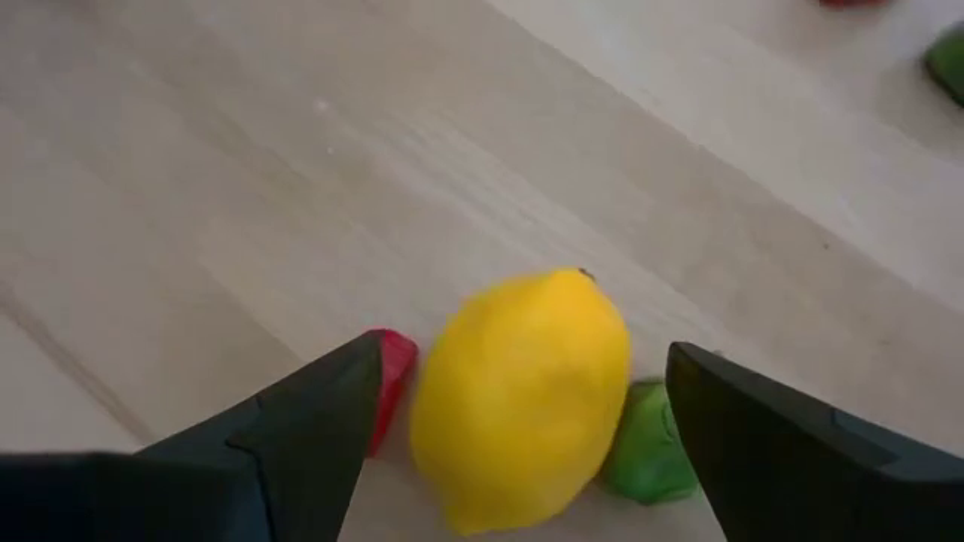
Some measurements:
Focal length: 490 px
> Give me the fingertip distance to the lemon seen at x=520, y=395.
approx. 1.0 centimeters
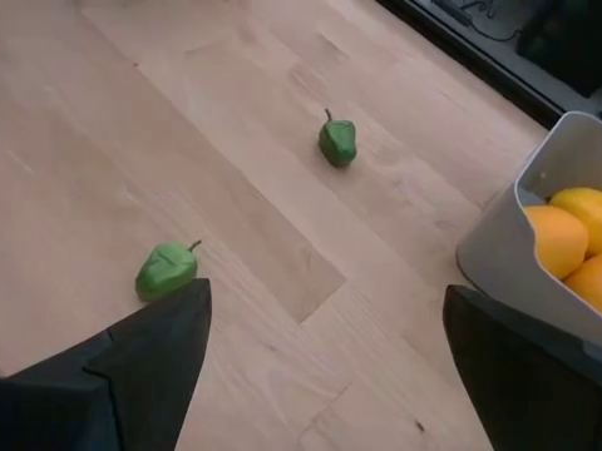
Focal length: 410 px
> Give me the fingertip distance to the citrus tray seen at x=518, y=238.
approx. 19.2 centimeters
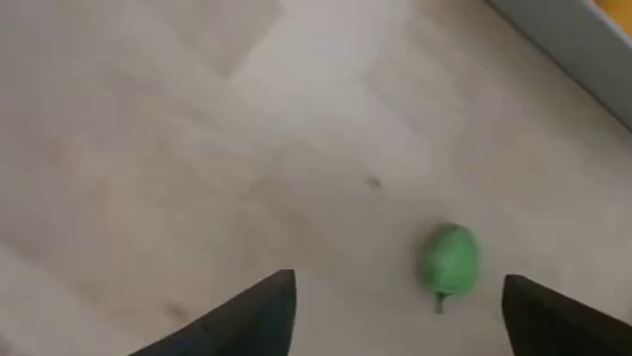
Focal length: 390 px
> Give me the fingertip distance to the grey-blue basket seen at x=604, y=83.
approx. 16.7 centimeters
